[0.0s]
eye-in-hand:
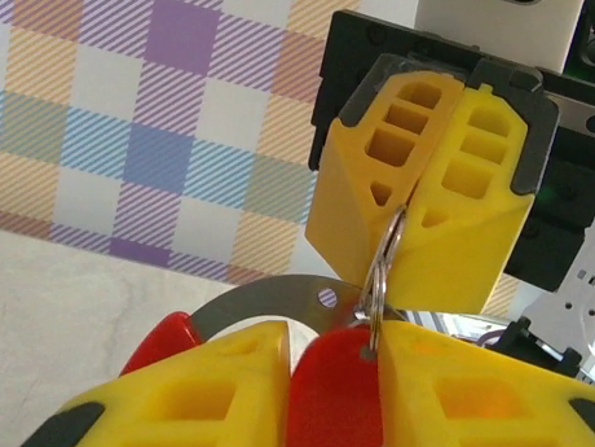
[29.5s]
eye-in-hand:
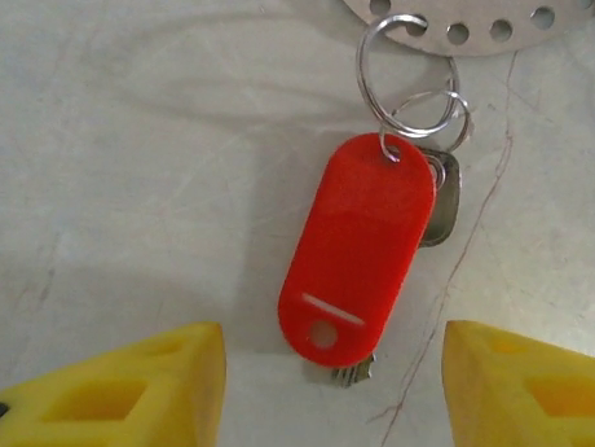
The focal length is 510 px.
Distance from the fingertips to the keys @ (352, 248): 19mm.
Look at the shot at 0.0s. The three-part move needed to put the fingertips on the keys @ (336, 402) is 1mm to the right, 15mm down and 1mm forward.
